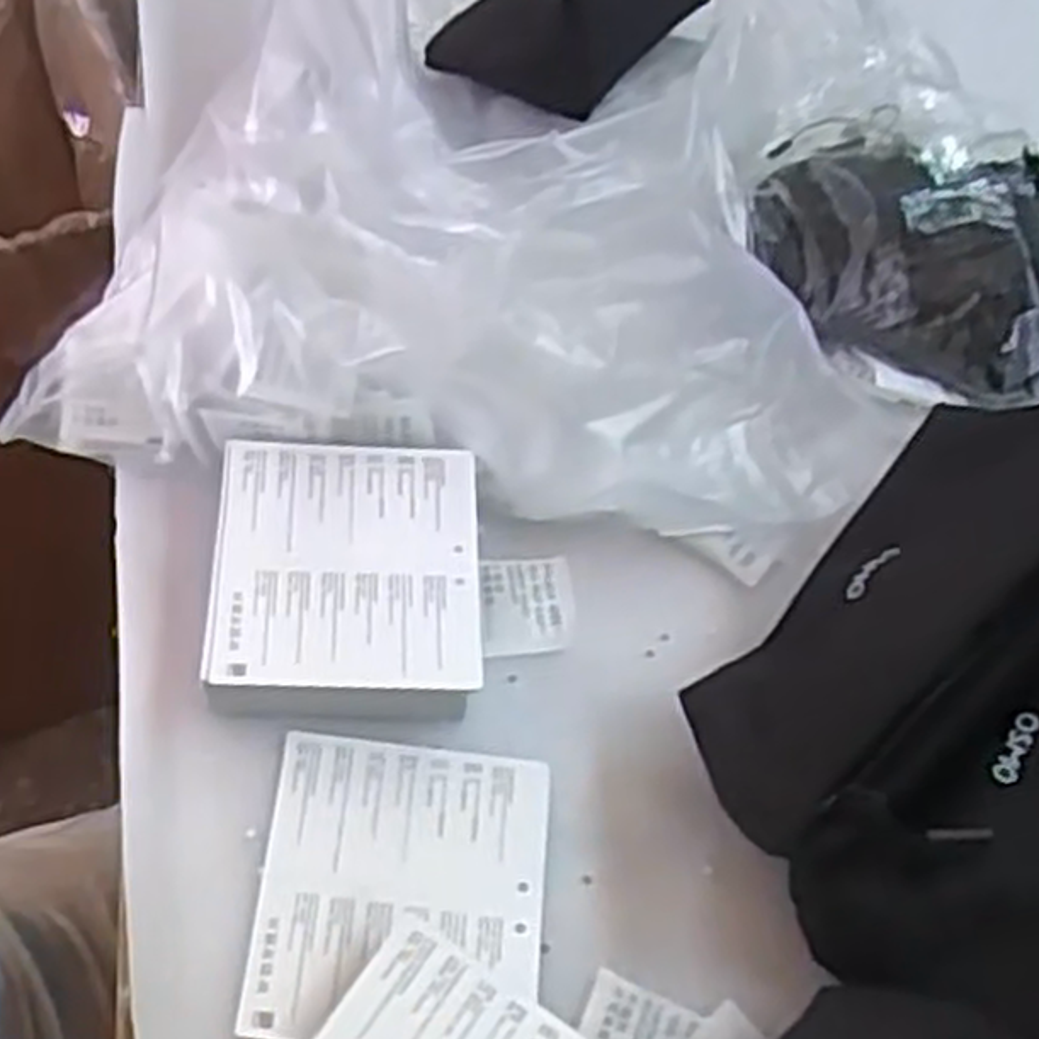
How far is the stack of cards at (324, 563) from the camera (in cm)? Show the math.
Opposite edges: (209, 579), (479, 579)
Actual size ≈ 9.6 cm
Size in pixels = 479 - 209 = 270 px
Focal length ≈ 1300 px
Distance from the camera = focal length · actual size / size in pixels = 1300 · 9.6 / 270 = 46.2 cm
